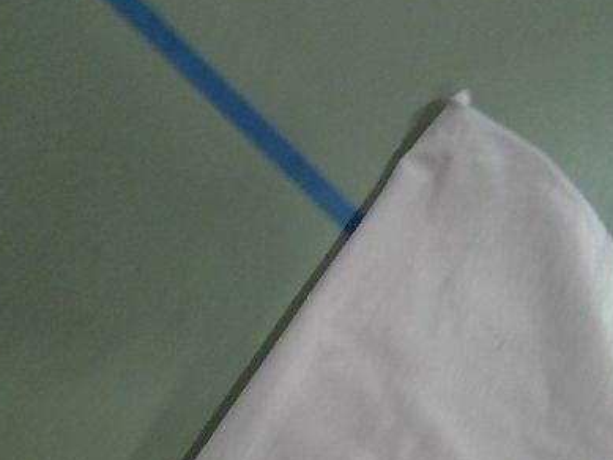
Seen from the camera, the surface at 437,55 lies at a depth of 30 cm.
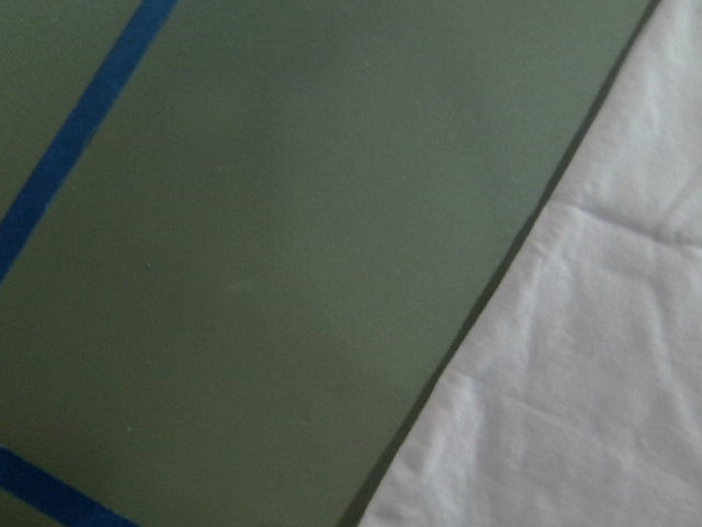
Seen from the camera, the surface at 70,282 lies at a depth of 15 cm.
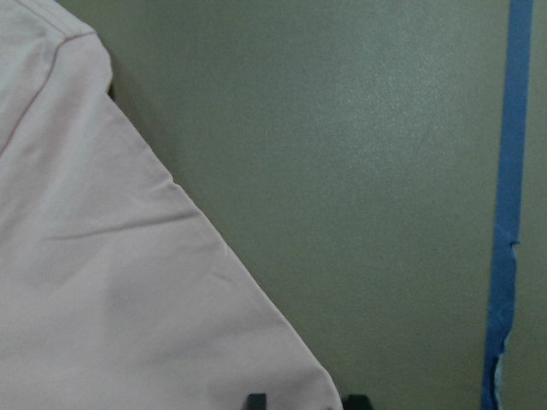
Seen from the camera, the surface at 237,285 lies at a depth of 16 cm.
